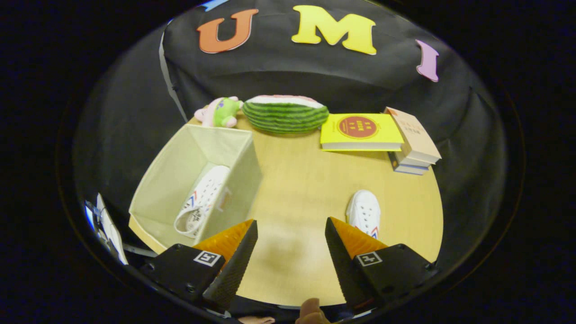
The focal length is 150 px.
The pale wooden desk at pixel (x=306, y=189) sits 14.4 inches from the camera.
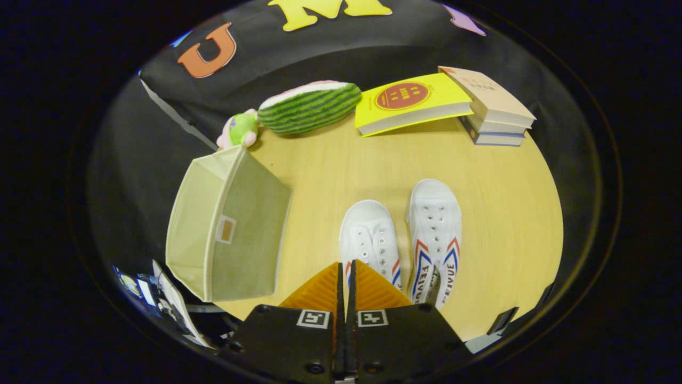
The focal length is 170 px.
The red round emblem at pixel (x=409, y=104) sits 12.1 inches from the camera.
